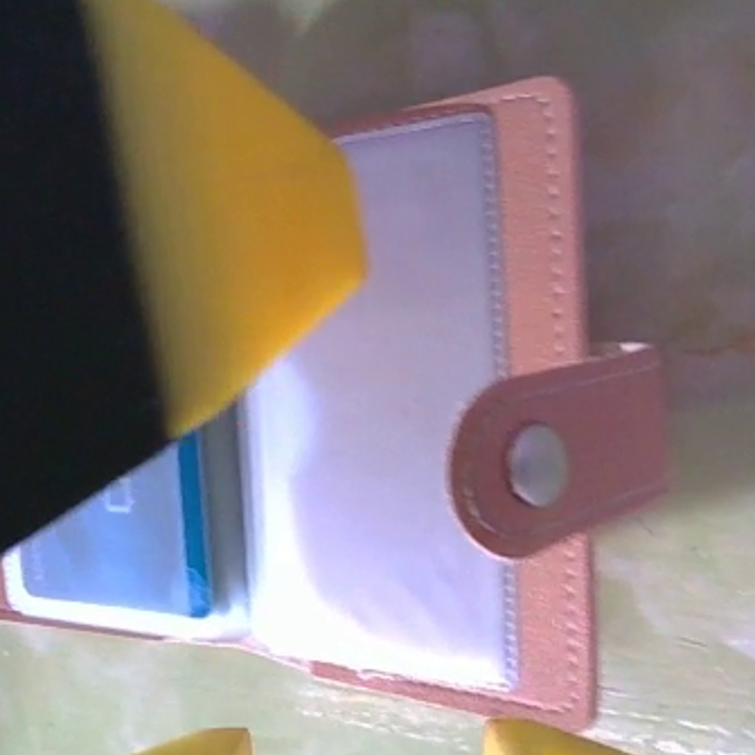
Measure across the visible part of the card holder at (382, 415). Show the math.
Real size ~ 10.6 cm
Opposite edges: (296, 662), (405, 114)
Size in pixels = sqrt((405 - 296)**2 + (662 - 114)**2) = 559 px
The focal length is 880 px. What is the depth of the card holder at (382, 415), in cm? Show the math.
Distance = focal length * real size / size in pixels = 880 * 10.6 / 559 = 16.7 cm
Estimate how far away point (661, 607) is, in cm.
15.3
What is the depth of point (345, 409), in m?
0.16
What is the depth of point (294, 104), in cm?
17.3
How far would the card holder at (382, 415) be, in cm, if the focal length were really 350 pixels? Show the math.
Distance = focal length * real size / size in pixels = 350 * 10.6 / 559 = 6.6 cm
